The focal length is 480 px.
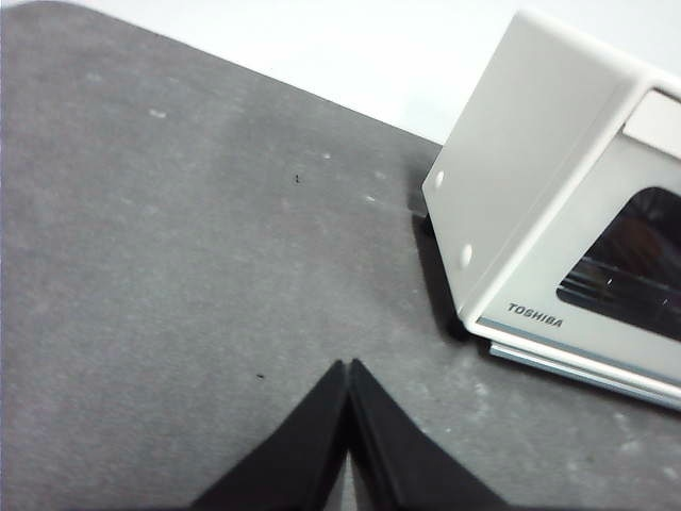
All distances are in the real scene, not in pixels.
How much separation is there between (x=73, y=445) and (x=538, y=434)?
265 millimetres

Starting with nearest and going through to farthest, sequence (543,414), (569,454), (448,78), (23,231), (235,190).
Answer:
(23,231) → (569,454) → (543,414) → (235,190) → (448,78)

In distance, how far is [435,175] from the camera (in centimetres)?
48.7

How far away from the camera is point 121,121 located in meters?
0.436

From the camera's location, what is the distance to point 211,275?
0.317 metres

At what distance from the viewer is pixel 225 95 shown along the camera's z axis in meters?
0.585

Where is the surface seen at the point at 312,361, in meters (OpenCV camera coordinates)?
(-0.022, 0.063, 0.290)

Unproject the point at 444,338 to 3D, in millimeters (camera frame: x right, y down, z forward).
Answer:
(71, 61, 360)

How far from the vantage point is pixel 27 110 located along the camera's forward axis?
0.392 metres

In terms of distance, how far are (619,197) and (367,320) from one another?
0.570 feet

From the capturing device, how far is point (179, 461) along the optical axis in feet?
0.697

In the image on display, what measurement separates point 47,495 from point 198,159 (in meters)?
0.310

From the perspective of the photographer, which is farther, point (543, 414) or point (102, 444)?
point (543, 414)

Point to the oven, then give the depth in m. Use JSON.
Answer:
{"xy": [564, 212], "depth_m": 0.278}

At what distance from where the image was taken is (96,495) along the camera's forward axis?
0.623 ft

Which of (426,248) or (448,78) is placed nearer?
(426,248)

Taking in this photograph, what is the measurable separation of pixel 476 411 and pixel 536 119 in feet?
0.639

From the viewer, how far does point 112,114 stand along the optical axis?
1.442 feet
